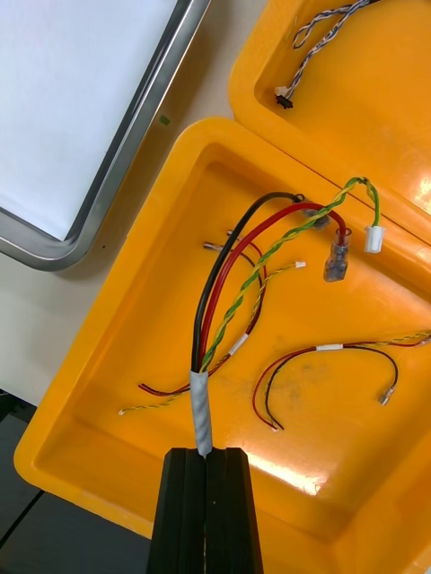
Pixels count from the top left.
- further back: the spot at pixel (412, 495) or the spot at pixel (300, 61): the spot at pixel (412, 495)
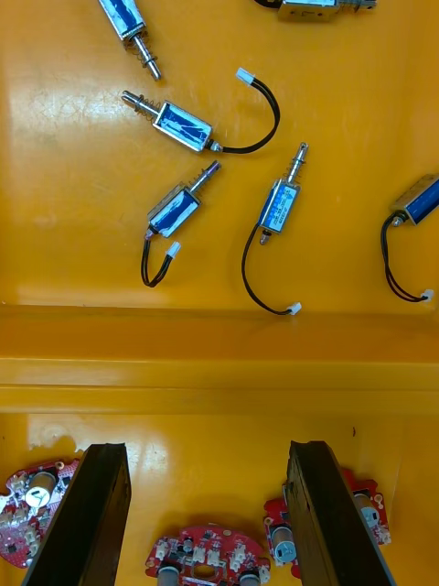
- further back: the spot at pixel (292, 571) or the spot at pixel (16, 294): the spot at pixel (292, 571)
